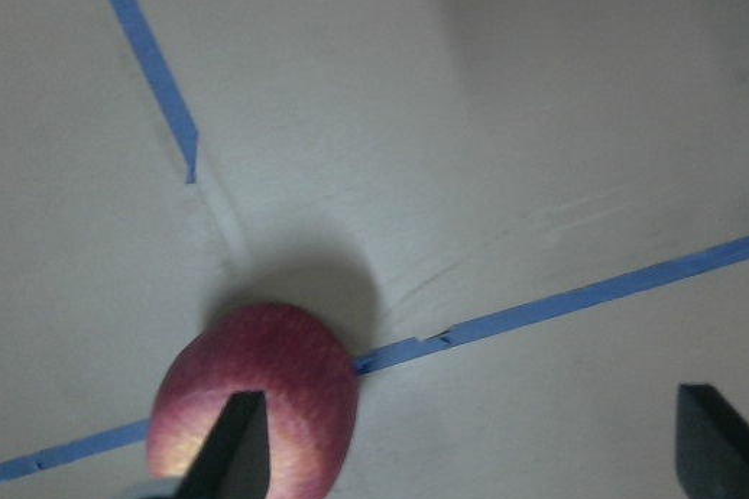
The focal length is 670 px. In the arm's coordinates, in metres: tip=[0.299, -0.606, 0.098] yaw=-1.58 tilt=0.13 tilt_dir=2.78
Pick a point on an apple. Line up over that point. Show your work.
Apple: at (268, 347)
Spot straight below the gripper: (460, 247)
Offset right in the image ~ -0.070 m
Offset up in the image ~ -0.028 m
Image right, in the arm's axes = (cos(yaw), sin(yaw)) = (cos(-1.58), sin(-1.58)) = (-0.009, -1.000)
Image up, in the arm's axes = (-sin(yaw), cos(yaw)) = (1.000, -0.009)
Move = offset right * image right + offset up * image up = -0.070 * (-0.009, -1.000) + (-0.028) * (1.000, -0.009) = (-0.027, 0.070) m
Goal = tip + move = (0.299, -0.606) + (-0.027, 0.070) = (0.272, -0.536) m
Length of the move = sqrt((-0.027)**2 + 0.070**2) = 0.075 m
Lined up before the move (within 0.02 m)? 0.075 >= 0.02, so no
